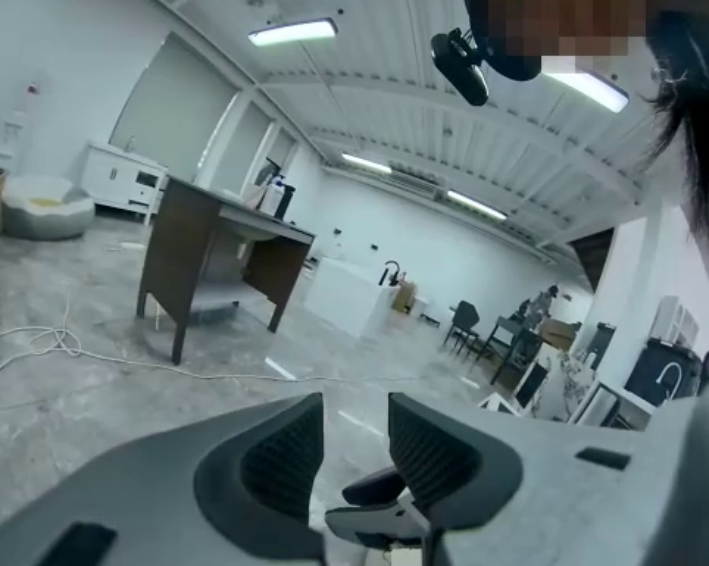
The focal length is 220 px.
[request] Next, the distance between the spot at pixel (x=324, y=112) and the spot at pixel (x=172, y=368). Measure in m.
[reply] 4.154 meters
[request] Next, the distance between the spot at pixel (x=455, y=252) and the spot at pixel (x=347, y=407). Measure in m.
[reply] 4.132 meters
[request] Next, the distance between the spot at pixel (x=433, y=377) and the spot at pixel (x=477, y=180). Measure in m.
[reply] 3.233 meters
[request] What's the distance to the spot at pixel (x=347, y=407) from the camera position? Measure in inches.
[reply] 41.6 inches
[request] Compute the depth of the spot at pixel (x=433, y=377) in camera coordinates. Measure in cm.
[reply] 191.2 centimeters
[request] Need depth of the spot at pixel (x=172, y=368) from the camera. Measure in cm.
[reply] 73.5 centimeters
